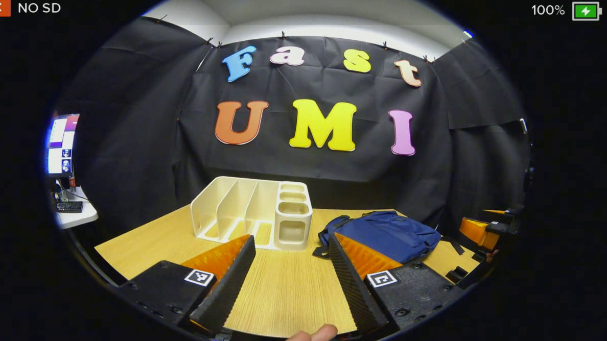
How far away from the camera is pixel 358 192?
0.812 m

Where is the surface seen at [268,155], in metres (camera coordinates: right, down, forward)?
(-0.176, -0.086, 0.797)

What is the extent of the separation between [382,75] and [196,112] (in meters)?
1.171

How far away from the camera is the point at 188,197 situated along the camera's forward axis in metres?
0.799

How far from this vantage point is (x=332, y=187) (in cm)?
80.4

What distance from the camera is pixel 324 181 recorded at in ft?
2.617

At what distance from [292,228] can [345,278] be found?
346 millimetres

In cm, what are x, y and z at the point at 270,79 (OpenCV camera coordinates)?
(-18.8, -60.7, 79.4)

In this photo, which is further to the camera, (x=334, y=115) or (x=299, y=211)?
(x=334, y=115)

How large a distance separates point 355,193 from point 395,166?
0.281 metres

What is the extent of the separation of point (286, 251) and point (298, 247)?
0.036 metres

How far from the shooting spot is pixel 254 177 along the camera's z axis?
79.4 cm

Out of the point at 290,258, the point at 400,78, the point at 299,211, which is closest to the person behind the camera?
the point at 290,258

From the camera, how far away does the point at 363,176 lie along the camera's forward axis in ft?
2.596

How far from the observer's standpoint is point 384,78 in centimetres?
74.5

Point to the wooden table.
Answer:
[288,295]

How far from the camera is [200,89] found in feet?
2.471

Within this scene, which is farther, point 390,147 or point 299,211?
point 390,147
